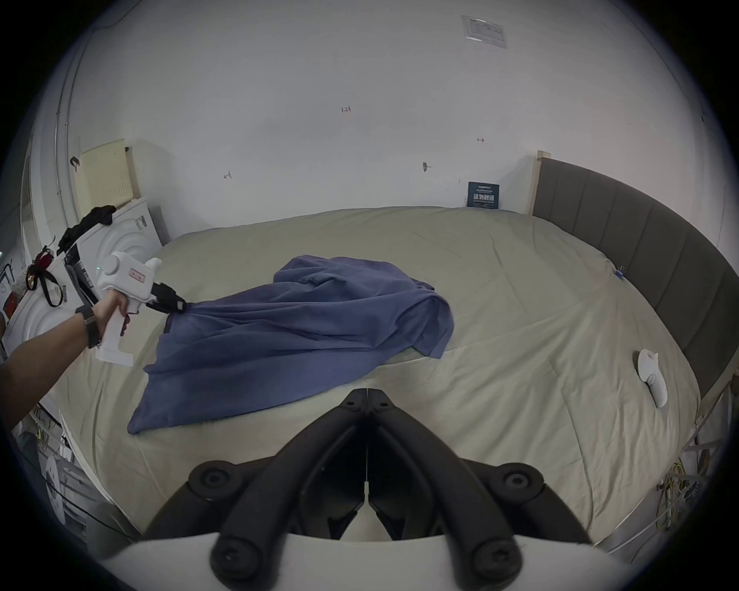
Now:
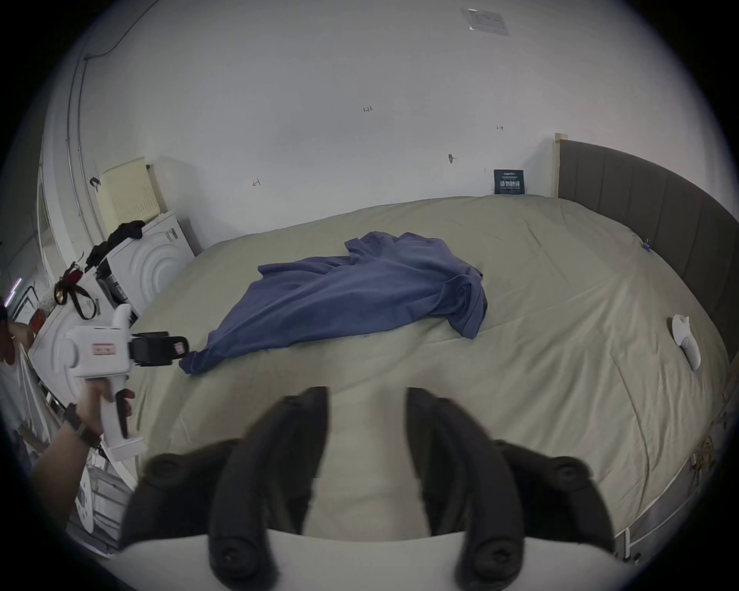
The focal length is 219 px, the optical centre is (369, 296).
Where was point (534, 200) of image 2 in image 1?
[506, 216]
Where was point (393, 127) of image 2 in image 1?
[370, 131]
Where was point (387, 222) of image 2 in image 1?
[348, 229]
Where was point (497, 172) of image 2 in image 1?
[471, 184]
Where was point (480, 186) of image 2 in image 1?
[453, 197]
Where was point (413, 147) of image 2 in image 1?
[388, 153]
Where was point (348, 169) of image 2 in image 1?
[319, 170]
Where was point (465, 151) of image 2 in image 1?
[441, 161]
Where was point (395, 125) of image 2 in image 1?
[372, 129]
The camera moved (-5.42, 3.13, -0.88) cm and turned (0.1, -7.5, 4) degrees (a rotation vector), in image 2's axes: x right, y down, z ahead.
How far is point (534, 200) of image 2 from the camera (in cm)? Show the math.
Match in image 1: (506, 216)
Lens distortion: too large to triangulate
Depth by eye ≈ 71.9 cm
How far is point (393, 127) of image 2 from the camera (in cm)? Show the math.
Match in image 1: (370, 131)
Lens distortion: too large to triangulate
Depth by eye ≈ 77.9 cm
